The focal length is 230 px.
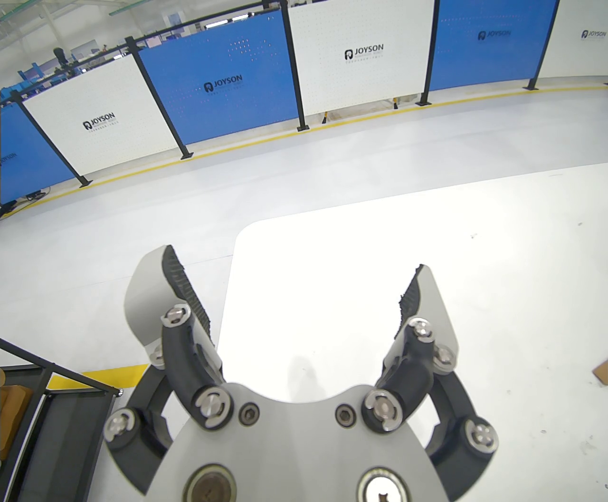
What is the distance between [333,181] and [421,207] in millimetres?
1466

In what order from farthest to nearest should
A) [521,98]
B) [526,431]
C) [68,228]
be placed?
[521,98] > [68,228] > [526,431]

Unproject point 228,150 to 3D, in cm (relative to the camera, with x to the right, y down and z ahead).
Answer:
(-76.5, -120.6, 255.7)

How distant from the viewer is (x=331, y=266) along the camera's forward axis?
34.7 cm

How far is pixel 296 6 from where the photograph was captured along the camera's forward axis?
6.125ft

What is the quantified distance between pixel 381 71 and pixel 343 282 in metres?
2.923

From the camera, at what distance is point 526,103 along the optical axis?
220.9 centimetres

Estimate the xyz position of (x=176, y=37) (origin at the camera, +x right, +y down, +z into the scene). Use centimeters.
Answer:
(-110.6, -204.1, 196.3)

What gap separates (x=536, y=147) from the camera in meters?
1.635

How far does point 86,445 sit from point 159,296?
1.189 metres

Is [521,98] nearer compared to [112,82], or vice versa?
[112,82]

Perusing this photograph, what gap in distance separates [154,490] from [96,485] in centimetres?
123.2

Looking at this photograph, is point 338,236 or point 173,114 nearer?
point 338,236

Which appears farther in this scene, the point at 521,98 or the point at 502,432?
the point at 521,98

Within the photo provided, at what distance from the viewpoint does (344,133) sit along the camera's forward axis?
234.8 cm

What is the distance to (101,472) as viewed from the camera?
28.91 inches

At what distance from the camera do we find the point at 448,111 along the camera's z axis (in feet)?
7.613

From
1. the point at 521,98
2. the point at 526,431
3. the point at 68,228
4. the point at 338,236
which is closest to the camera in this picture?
the point at 526,431

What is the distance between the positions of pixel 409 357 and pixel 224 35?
9.375ft

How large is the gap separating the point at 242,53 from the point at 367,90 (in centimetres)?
134.0

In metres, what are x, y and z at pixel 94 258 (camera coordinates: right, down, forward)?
(-1.516, 0.013, 1.644)

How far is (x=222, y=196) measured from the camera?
1921 mm

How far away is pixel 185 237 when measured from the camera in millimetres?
1626
